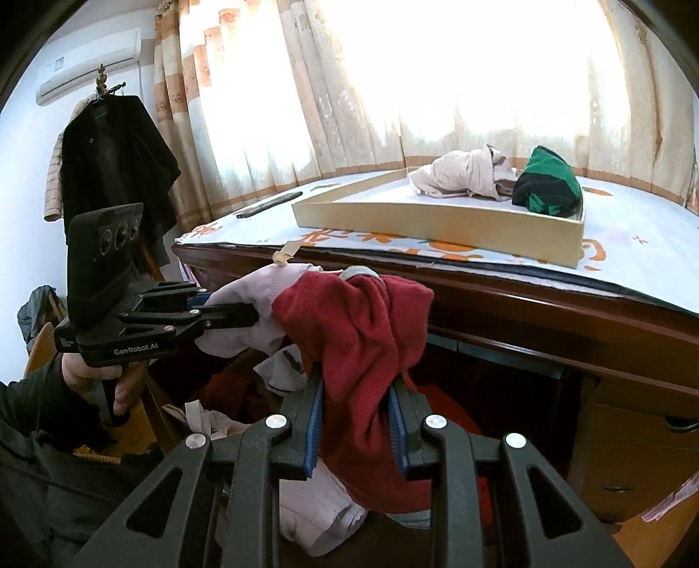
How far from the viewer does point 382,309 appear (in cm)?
9.7

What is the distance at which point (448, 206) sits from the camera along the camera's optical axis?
170mm

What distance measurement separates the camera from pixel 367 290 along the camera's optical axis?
10.0 centimetres

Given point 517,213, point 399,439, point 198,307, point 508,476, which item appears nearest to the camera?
point 508,476

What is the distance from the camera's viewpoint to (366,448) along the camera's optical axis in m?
0.09

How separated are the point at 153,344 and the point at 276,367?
164 mm

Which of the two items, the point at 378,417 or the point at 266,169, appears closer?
the point at 378,417

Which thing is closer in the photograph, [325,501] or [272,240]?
[325,501]

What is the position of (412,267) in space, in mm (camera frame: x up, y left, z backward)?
(22, -39, -174)

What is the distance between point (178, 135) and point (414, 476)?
184.7 centimetres

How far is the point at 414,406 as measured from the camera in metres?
0.09

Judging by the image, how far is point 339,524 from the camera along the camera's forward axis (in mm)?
137

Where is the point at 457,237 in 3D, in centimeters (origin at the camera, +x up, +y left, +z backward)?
(4.5, -7.5, -17.9)

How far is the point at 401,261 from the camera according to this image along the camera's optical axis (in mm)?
182

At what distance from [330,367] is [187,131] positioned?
1.75 meters

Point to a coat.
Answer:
[114, 161]

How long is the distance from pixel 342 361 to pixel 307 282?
0.04m

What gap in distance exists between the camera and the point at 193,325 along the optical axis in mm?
161
